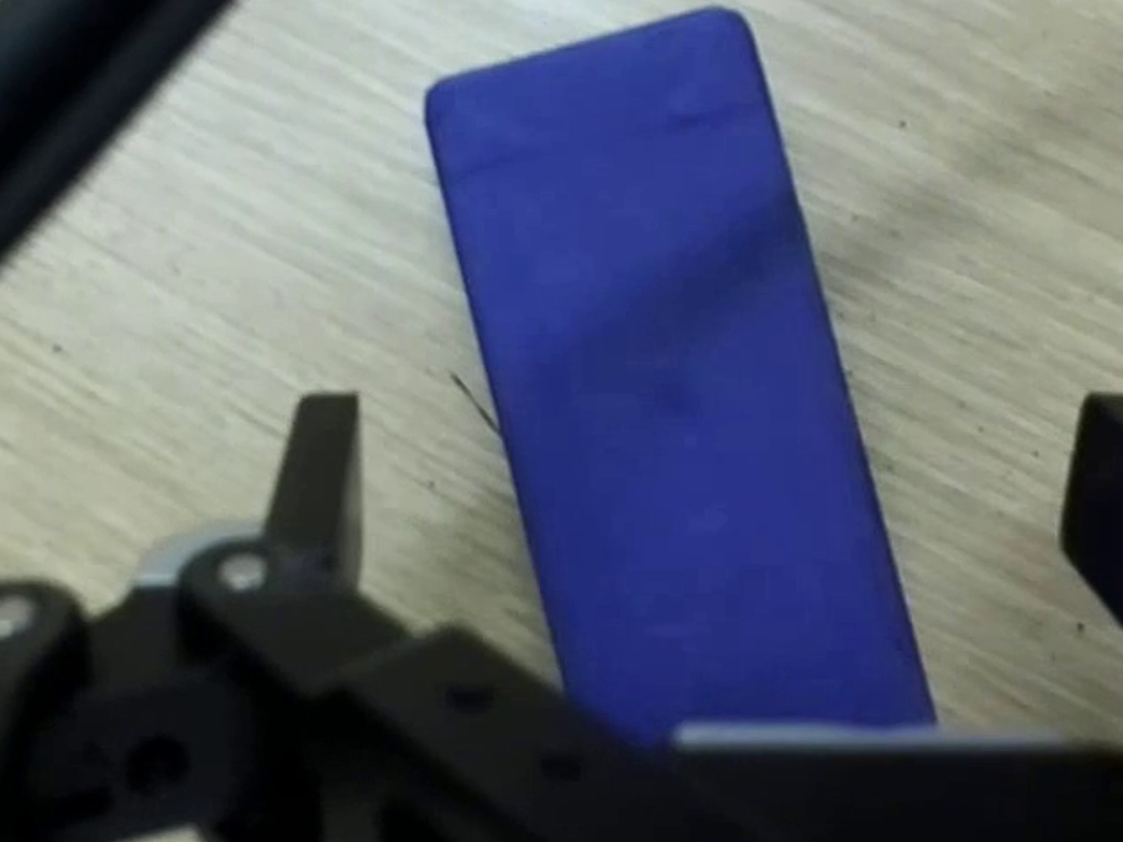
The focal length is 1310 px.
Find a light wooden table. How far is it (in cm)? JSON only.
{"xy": [1100, 8], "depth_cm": 20.7}
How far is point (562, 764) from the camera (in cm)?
8.5
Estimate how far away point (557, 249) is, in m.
0.187
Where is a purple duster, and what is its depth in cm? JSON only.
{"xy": [667, 367], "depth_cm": 18.5}
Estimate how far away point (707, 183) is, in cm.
18.5
